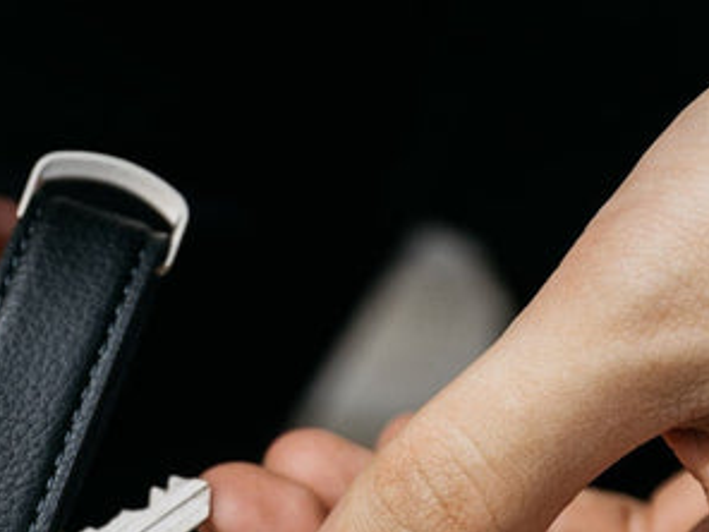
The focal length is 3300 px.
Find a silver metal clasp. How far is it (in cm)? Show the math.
Location: (116, 180)
Edges: (41, 159), (190, 216)
Span in pixels = √((190 - 41)² + (216 - 159)²) = 160 px
Actual span ≈ 2.6 cm
Distance from the camera = focal length · actual span / span in pixels = 3300 · 2.6 / 160 = 53.6 cm
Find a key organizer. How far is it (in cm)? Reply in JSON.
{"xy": [10, 449], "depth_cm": 51.5}
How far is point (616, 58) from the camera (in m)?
0.60
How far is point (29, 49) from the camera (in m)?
0.62
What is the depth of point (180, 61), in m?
0.62
